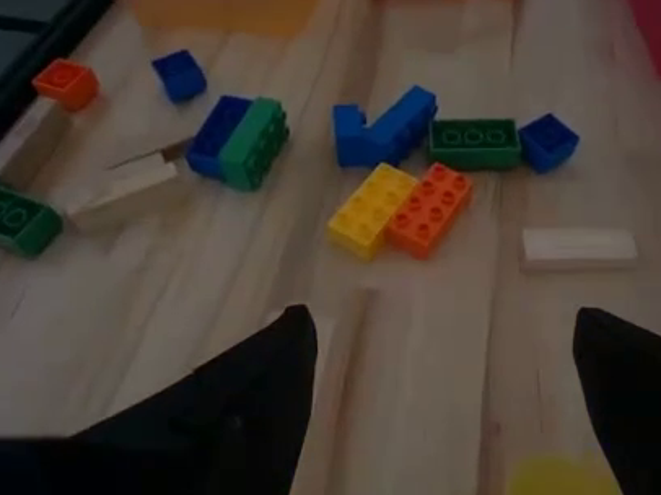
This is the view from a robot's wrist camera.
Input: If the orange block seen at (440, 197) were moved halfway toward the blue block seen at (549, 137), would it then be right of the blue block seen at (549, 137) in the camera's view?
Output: No.
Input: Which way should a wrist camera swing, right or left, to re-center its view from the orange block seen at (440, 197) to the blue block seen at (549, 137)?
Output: Right.
